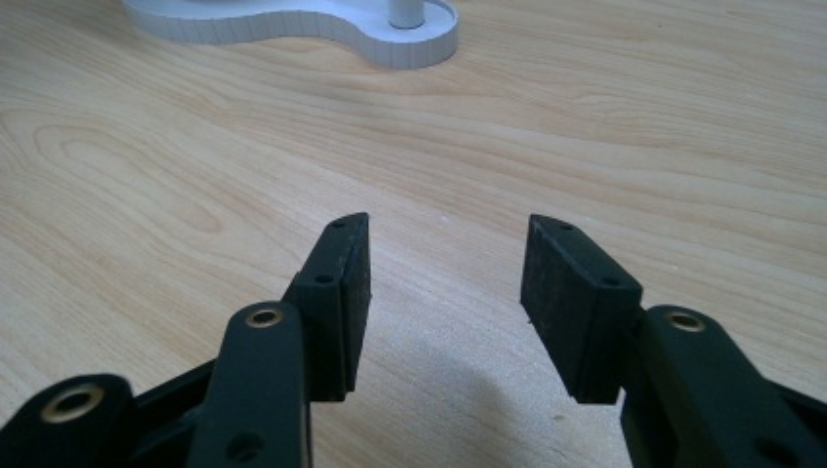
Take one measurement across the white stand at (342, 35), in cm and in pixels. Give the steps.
Physical span ~ 18.1 cm
Edges: (158, 35), (457, 35)
Span in pixels = 457 - 158 = 299 px
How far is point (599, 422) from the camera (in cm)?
11.5
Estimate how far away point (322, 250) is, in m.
0.087
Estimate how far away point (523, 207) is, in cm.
16.5
